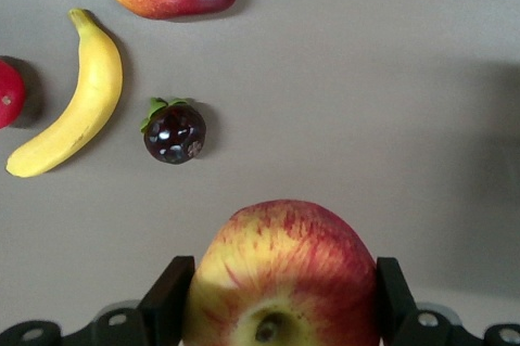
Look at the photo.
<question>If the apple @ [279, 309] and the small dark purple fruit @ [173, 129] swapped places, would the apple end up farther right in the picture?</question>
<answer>no</answer>
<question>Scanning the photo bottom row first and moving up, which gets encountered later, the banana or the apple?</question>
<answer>the banana</answer>
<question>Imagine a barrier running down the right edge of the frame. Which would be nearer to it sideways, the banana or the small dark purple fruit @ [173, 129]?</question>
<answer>the small dark purple fruit</answer>
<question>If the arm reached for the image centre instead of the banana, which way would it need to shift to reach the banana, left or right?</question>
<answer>left</answer>
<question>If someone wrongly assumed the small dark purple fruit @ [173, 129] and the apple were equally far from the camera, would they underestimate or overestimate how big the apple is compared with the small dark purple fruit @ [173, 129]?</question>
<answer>overestimate</answer>
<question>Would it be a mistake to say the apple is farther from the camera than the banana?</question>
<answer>yes</answer>
